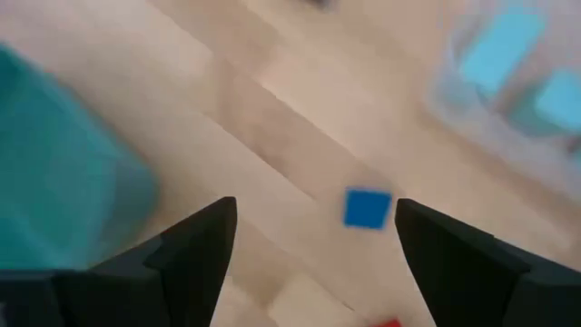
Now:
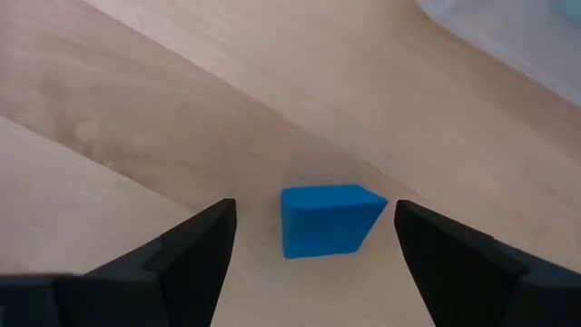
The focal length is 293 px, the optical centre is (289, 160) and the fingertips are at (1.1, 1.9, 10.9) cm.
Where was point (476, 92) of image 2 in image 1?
[453, 153]
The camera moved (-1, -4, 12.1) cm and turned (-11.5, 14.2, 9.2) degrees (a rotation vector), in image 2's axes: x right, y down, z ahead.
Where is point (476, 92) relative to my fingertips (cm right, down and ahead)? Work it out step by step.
Match in image 1: (453, 153)
Lens distortion: small
Corrected for the turn = (453, 153) rotated by (11.5, -14.2, -9.2) degrees = (364, 78)
Disparity in x = 364 - 476 = -112 px
Pixels from centre = 364 - 289 = 75 px
Depth = (focal length × move right - pixels from centre × move ahead) / disparity = (293 × (-1) - 75 × 12.1) / (-112) = (-293 - 907.5) / (-112) = -1200.5 / (-112) = 10.7 cm
Right of the camera = (x - centre x) × depth / focal length = (476 - 289) × 10.7 / 293 = 6.8 cm
Down from the camera = (y - centre y) × depth / focal length = (92 - 160) × 10.7 / 293 = -2.5 cm
From the fingertips = (right, down, depth) - fingertips = (6.8, -2.5, 10.7) - (1.1, 1.9, 10.9) = (5.7, -4.4, -0.2) cm
Would the fingertips close on that exact spot? no
